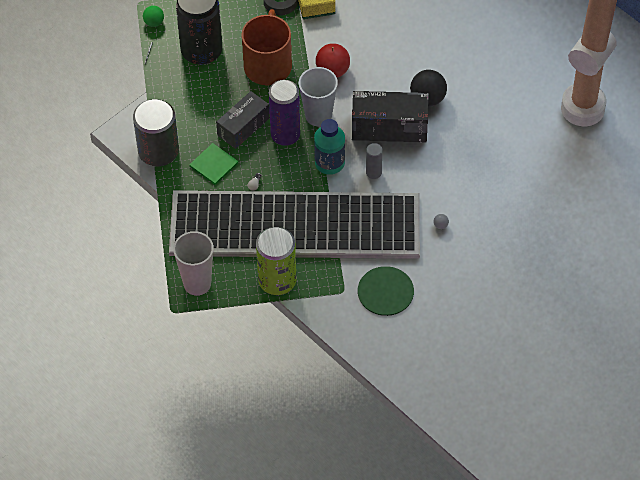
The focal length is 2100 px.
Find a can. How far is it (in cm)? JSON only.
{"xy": [156, 132], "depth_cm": 364.6}
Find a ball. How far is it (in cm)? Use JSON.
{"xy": [153, 16], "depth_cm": 387.5}
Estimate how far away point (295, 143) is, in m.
3.761
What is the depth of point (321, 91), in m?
3.773
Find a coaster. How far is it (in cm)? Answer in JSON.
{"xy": [385, 291], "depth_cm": 358.8}
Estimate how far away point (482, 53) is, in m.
3.867
